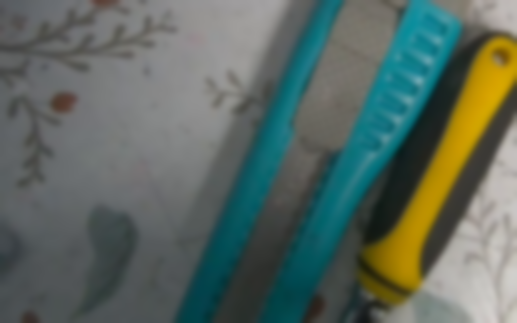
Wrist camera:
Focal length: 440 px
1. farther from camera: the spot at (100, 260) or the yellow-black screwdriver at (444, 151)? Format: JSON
{"value": "spot at (100, 260)"}
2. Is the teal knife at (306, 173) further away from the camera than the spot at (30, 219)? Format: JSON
{"value": false}
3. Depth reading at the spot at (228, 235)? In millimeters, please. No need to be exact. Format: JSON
{"value_mm": 111}
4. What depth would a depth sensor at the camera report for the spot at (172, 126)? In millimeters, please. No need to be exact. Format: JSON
{"value_mm": 124}
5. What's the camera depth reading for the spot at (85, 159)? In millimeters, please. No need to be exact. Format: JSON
{"value_mm": 129}
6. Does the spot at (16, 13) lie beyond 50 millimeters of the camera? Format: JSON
{"value": true}
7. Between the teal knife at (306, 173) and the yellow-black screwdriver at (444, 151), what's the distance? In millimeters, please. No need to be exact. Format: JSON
{"value_mm": 33}
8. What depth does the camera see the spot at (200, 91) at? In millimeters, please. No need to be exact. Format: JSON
{"value_mm": 121}
